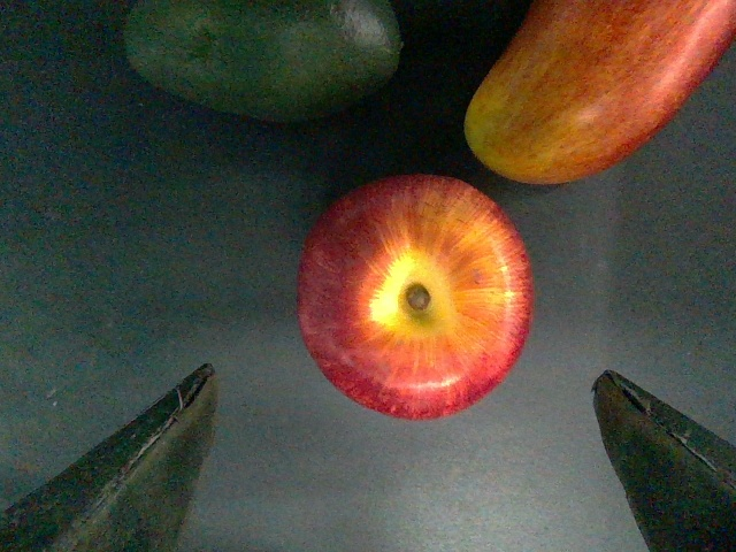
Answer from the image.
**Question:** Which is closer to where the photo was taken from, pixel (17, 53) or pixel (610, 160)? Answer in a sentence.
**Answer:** Comparing how far pixel (17, 53) and pixel (610, 160) are from the camera, the nearer is pixel (610, 160).

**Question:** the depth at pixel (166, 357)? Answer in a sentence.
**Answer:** The z-distance from the camera to pixel (166, 357) is 20.5 centimetres.

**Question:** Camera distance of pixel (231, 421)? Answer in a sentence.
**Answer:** The z-distance from the camera to pixel (231, 421) is 20.8 centimetres.

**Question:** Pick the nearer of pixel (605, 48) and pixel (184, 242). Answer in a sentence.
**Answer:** Between pixel (184, 242) and pixel (605, 48), the nearer to the camera turns out to be pixel (605, 48).

